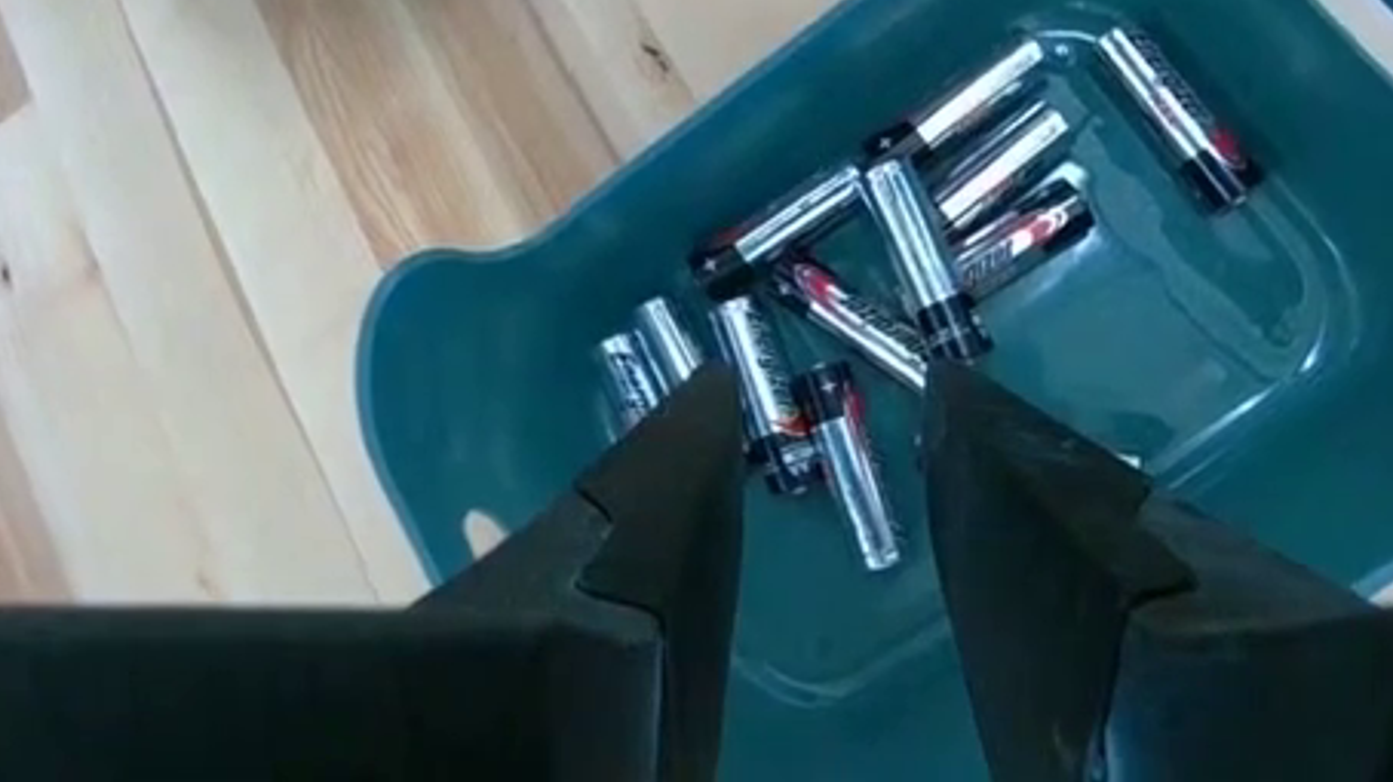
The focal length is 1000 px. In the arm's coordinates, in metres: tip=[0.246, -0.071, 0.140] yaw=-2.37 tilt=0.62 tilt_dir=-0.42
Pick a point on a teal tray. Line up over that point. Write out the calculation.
Teal tray: pixel (1327, 345)
Going straight down, the gripper lands at: (931, 443)
Error right in the picture ≈ 0.088 m
Error up in the picture ≈ 0.020 m
Picture right, in the arm's axes = (cos(yaw), sin(yaw)) = (cos(-2.37), sin(-2.37)) = (-0.717, -0.697)
Picture up, in the arm's axes = (-sin(yaw), cos(yaw)) = (0.697, -0.717)
Move = error right × picture right + error up × picture up = 0.088 × (-0.717, -0.697) + 0.020 × (0.697, -0.717) = (-0.049, -0.076) m
Goal = tip + move = (0.246, -0.071) + (-0.049, -0.076) = (0.197, -0.147) m
Length of the move = √((-0.049)² + (-0.076)²) = 0.090 m
Lined up before the move (within 0.02 m)? 0.090 ≥ 0.02, so no
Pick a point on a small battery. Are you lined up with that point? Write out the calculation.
Small battery: pixel (829, 397)
Going straight down, the gripper lands at: (931, 443)
Error right in the picture ≈ -0.023 m
Error up in the picture ≈ 0.010 m
Picture right, in the arm's axes = (cos(yaw), sin(yaw)) = (cos(-2.37), sin(-2.37)) = (-0.717, -0.697)
Picture up, in the arm's axes = (-sin(yaw), cos(yaw)) = (0.697, -0.717)
Move = error right × picture right + error up × picture up = -0.023 × (-0.717, -0.697) + 0.010 × (0.697, -0.717) = (0.023, 0.009) m
Goal = tip + move = (0.246, -0.071) + (0.023, 0.009) = (0.269, -0.062) m
Length of the move = √(0.023² + 0.009²) = 0.025 m
Lined up (within 0.02 m)? 0.025 ≥ 0.02, so no
